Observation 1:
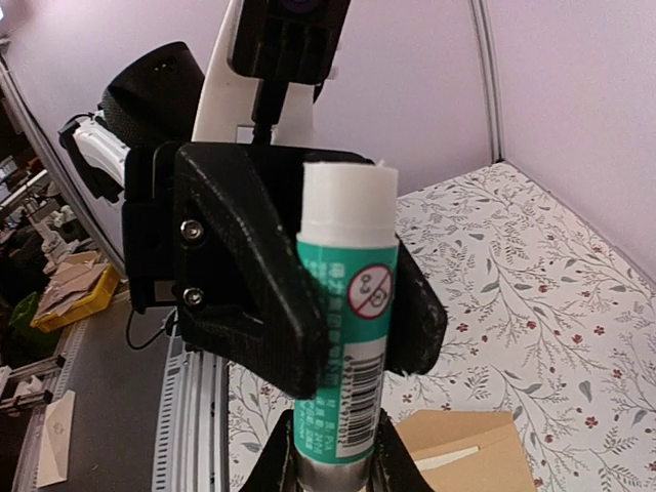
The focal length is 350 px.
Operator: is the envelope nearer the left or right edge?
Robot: left
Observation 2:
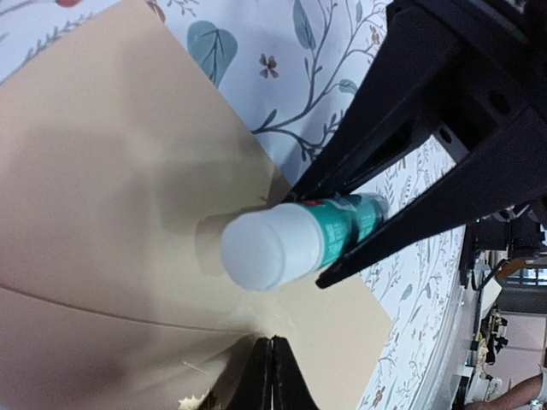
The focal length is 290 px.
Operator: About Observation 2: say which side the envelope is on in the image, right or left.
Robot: left
